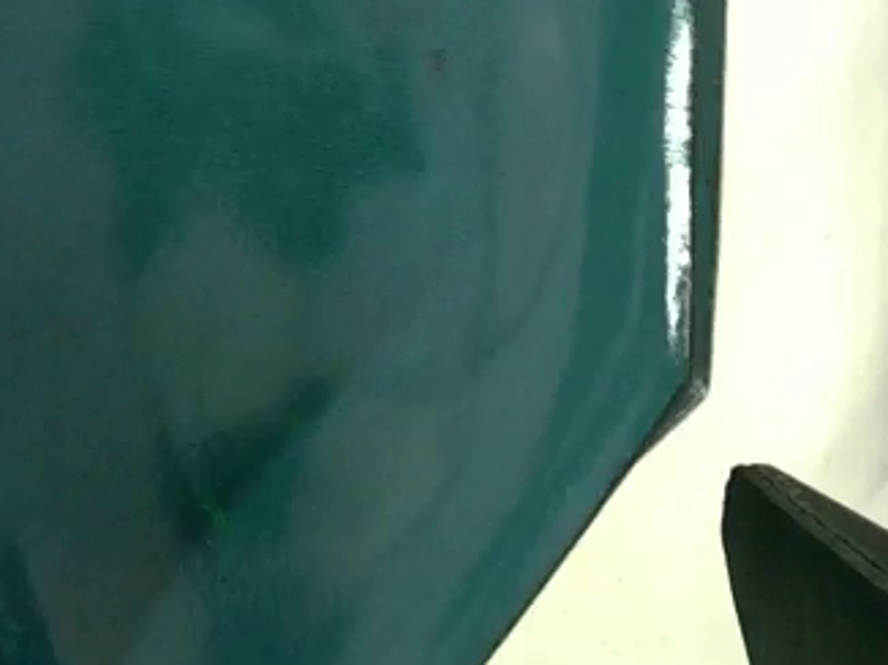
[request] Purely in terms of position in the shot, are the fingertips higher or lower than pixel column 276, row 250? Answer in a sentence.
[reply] The fingertips are lower in the shot.
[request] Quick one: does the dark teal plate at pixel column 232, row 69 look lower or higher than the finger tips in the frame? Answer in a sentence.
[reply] The dark teal plate at pixel column 232, row 69 is higher in the frame.
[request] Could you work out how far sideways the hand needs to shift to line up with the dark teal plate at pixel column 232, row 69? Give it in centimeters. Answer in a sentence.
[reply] Measured left/right from the fingertips, the dark teal plate at pixel column 232, row 69 sits 2.5 centimeters to the left.
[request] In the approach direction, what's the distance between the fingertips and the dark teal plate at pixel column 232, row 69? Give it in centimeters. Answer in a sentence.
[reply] In the gripper's forward direction, the gap from the tips to the dark teal plate at pixel column 232, row 69 measures 5.1 centimeters.
